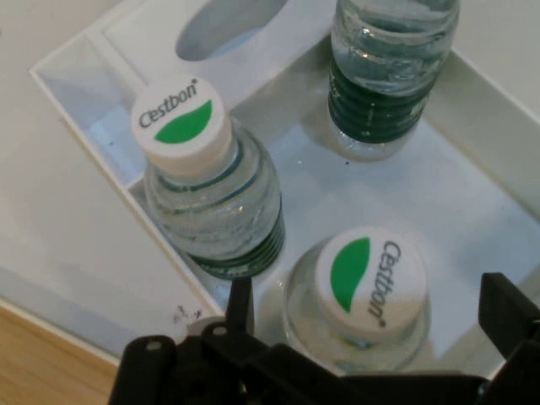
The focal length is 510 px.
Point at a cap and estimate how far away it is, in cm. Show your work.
Pixel: (369, 273)
Opposite edges: (371, 228), (371, 341)
Span in the image = 341 − 228 = 113 px
Physical span ≈ 3.2 cm
Distance = focal length × physical span ÷ span in the image = 510 × 3.2 ÷ 113 = 14.4 cm
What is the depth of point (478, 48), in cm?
38.4
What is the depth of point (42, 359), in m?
0.336
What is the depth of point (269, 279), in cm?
34.0
